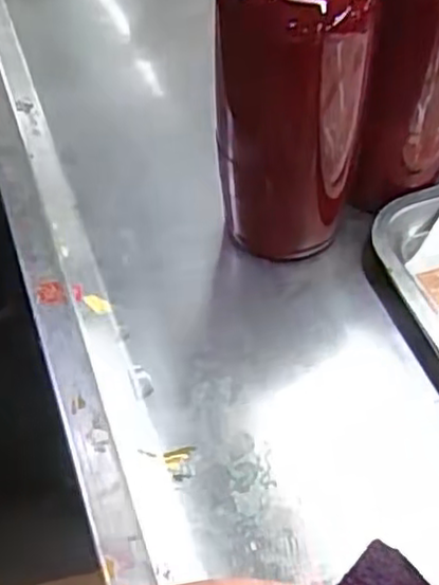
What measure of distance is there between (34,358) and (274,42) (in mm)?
933

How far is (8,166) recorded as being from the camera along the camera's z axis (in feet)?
1.775

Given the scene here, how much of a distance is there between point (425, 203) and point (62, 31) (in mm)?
697

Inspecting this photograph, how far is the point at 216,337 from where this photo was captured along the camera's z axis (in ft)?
1.443

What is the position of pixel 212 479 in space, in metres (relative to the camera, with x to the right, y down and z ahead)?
(-0.004, 0.097, 0.377)

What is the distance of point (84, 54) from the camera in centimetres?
106.1

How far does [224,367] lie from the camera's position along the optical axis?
424 mm

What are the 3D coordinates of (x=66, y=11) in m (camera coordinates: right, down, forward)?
(-0.191, -0.349, 1.006)

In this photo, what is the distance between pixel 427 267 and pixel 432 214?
0.039 metres

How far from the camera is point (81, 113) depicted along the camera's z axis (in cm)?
112.6

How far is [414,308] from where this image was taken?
43.0 centimetres

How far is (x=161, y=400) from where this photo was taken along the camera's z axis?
413 mm

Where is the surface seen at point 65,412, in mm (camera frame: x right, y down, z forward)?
(-84, 66, 407)

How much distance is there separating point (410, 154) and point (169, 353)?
0.197 metres

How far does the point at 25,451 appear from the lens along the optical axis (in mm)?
1301

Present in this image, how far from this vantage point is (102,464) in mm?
379

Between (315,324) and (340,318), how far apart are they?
16 millimetres

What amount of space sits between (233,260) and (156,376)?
0.100 meters
